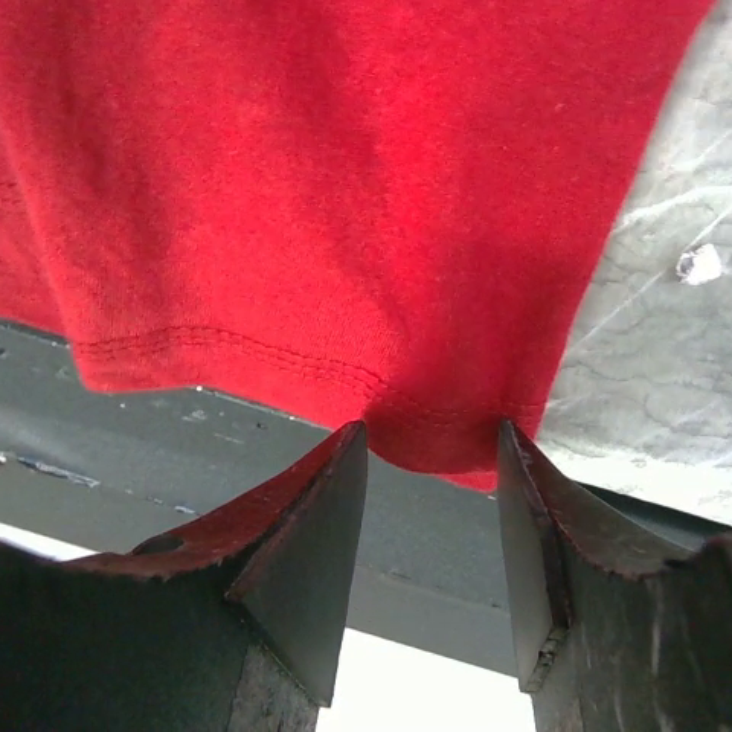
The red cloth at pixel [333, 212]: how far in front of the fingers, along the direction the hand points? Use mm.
20 millimetres.
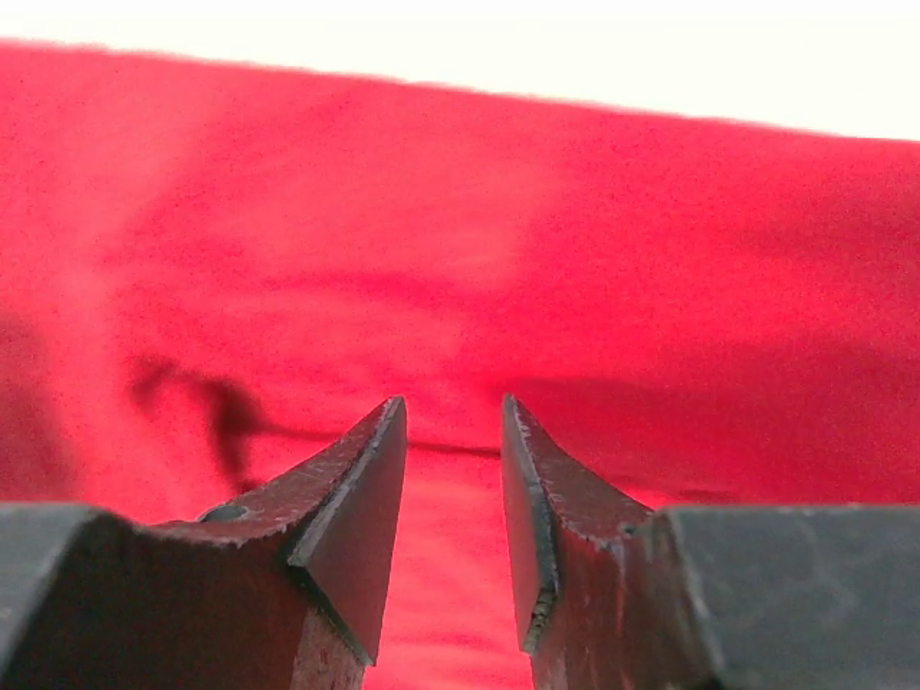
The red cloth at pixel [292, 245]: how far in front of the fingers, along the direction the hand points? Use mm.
63 millimetres.
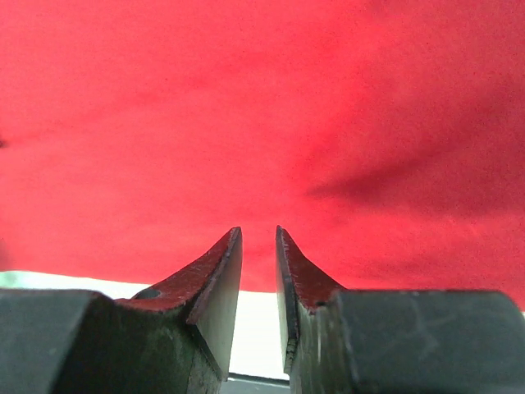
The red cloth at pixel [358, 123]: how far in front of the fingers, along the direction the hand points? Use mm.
41 millimetres.
